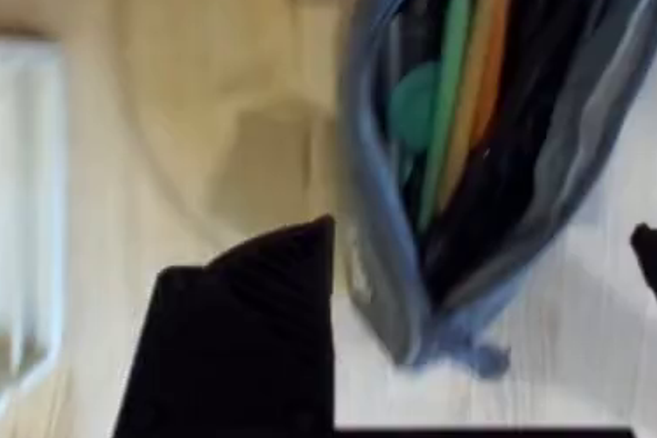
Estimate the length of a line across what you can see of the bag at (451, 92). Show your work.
Physical size: about 10.3 cm
Edges: (346, 46), (605, 159)
Size in the image = sqrt((605 - 346)^2 + (159 - 46)^2) = 283 px
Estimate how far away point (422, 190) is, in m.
0.292
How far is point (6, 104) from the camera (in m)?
0.304
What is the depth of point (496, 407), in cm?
36.0
